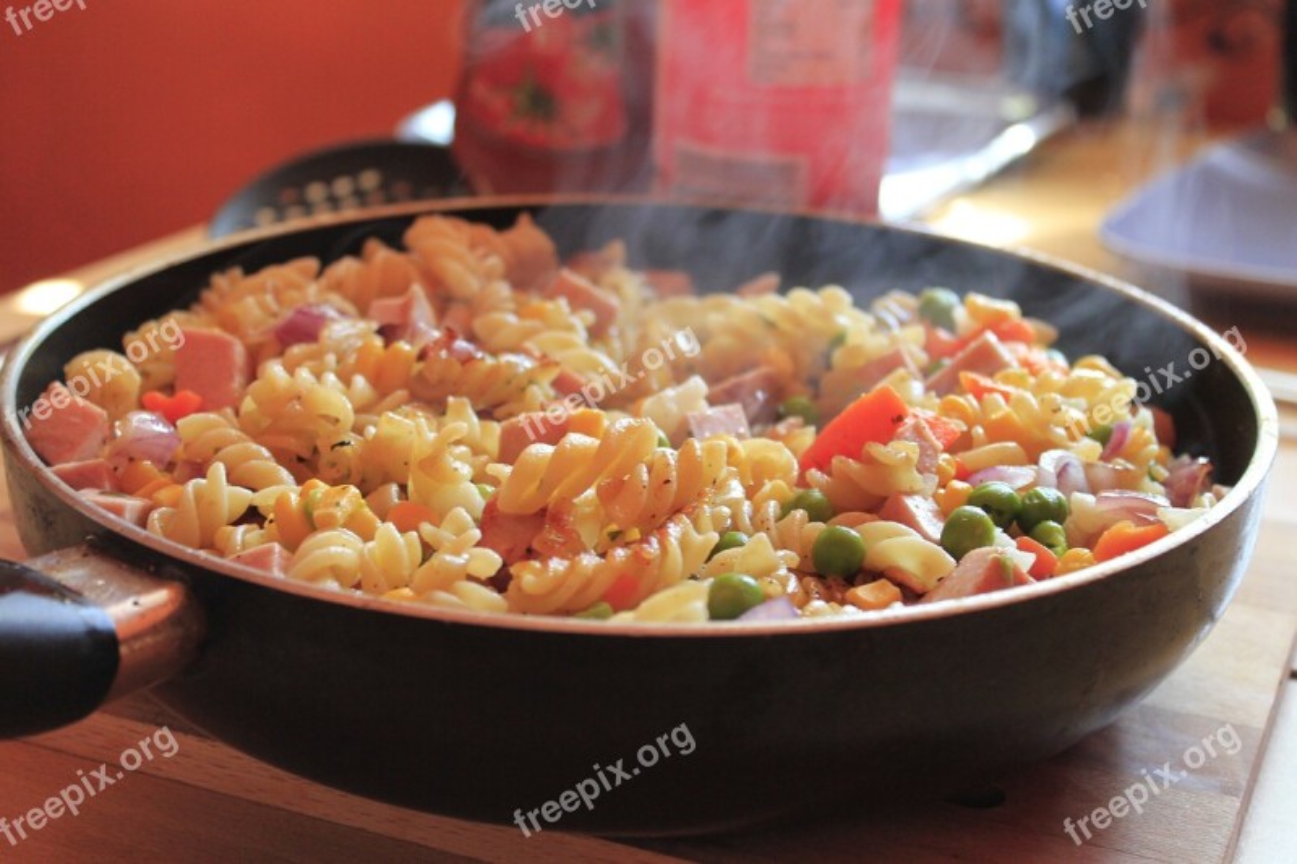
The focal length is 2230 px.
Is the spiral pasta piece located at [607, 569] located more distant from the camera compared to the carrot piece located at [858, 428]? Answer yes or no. No.
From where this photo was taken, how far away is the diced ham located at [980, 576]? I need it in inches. Around 16.5 inches.
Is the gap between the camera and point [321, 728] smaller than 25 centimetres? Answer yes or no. No.
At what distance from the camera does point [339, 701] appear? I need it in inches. Around 15.0 inches.
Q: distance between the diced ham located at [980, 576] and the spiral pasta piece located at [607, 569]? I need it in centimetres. Around 7.0 centimetres.
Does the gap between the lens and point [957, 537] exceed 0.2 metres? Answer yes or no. Yes.
